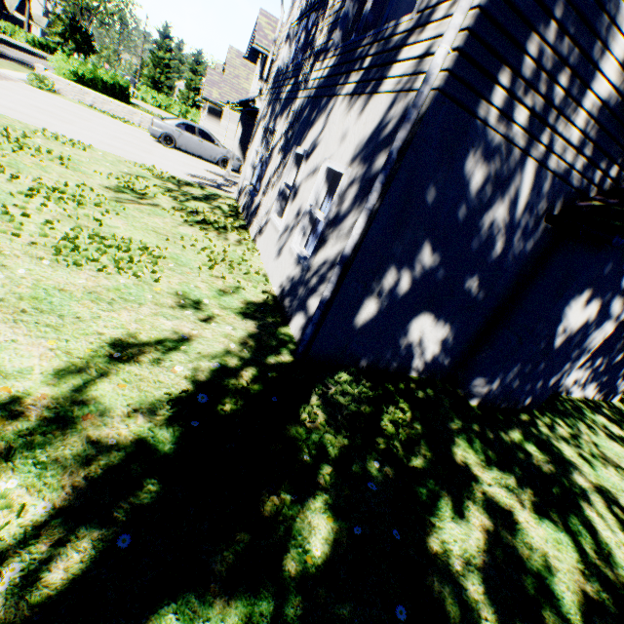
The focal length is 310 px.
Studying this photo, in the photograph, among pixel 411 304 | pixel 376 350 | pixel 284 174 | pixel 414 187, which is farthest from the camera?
pixel 284 174

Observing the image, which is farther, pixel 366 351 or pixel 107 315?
pixel 366 351

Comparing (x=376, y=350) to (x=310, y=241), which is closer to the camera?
(x=376, y=350)

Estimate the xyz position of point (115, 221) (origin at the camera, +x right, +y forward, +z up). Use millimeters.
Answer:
(-3815, 6059, 1751)

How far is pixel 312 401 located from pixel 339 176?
366cm

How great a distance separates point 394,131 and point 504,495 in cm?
452

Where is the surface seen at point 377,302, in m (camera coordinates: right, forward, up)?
(0.91, 4.33, 0.13)

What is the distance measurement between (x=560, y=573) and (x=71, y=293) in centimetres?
611

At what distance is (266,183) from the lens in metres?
8.40

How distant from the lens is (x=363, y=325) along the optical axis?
447cm

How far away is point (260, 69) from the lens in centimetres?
1455

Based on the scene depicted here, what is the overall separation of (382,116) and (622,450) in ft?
25.8

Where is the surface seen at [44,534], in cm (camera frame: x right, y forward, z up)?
(-160, 186, -133)

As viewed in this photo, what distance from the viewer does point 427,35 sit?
134 inches

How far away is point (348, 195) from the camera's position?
169 inches

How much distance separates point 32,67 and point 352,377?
3469 centimetres

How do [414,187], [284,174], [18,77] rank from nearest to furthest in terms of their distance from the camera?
[414,187]
[284,174]
[18,77]

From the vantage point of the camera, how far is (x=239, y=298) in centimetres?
537

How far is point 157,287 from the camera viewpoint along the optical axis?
4664mm

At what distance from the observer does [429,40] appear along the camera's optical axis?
3348 millimetres

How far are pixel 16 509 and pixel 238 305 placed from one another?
11.6 ft

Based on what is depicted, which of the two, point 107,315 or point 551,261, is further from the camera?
point 551,261

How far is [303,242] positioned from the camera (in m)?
5.80
